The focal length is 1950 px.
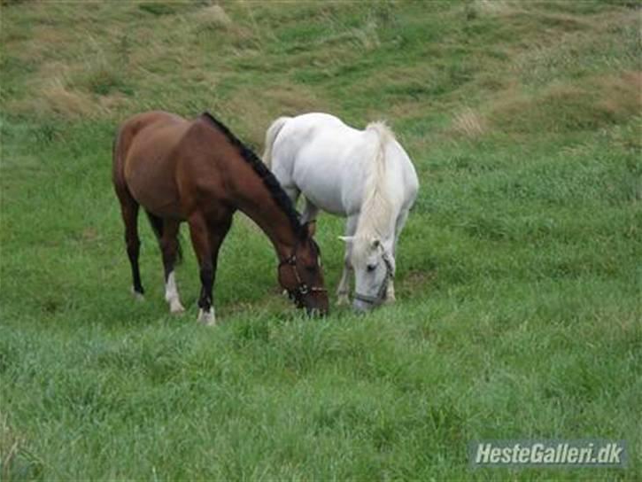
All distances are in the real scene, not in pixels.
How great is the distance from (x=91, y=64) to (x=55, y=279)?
1694cm

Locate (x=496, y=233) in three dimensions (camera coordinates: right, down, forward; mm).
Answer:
(1768, -76, 19625)

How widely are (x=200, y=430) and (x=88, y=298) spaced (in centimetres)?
995

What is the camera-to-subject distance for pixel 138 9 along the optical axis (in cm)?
4762

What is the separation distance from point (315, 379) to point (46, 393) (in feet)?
5.29

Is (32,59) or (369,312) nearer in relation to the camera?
(369,312)

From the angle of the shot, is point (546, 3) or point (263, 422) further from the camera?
point (546, 3)

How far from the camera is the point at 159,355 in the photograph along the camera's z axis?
11.4 m

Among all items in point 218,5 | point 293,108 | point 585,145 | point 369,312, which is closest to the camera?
point 369,312

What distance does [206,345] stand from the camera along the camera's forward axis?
459 inches

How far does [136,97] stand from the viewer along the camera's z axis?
112 feet

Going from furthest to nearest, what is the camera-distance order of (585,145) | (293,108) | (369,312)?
(293,108) → (585,145) → (369,312)

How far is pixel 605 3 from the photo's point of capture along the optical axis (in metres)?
43.7

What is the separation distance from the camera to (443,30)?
4141 cm

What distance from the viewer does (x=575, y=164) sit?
2339cm

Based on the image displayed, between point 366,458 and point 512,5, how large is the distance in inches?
1399

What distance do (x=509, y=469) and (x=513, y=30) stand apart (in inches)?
1279

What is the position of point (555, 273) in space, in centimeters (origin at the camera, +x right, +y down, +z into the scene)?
(202, 28, 1678)

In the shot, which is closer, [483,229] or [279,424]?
[279,424]

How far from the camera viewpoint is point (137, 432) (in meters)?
9.16

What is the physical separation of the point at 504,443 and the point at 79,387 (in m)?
2.52

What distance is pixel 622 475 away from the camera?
8.12m

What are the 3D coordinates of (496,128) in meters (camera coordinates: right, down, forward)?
(2.59, -1.67, 28.75)
